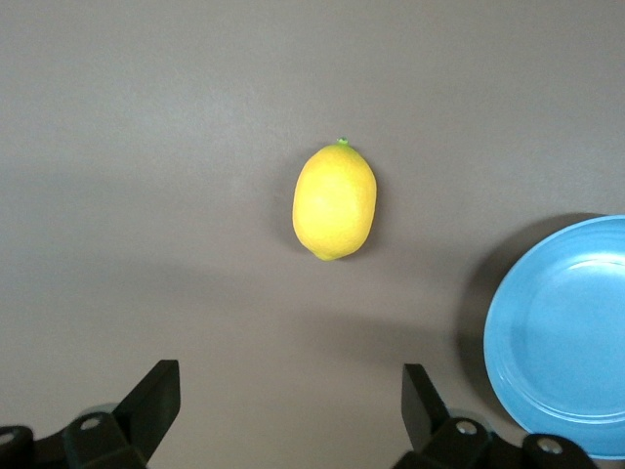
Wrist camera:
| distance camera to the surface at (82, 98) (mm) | 331 |
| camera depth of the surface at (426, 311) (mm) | 328 |
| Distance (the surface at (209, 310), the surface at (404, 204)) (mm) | 198 |
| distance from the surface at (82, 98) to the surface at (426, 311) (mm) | 355 |
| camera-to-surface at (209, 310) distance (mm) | 345 |
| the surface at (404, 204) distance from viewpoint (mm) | 318 |
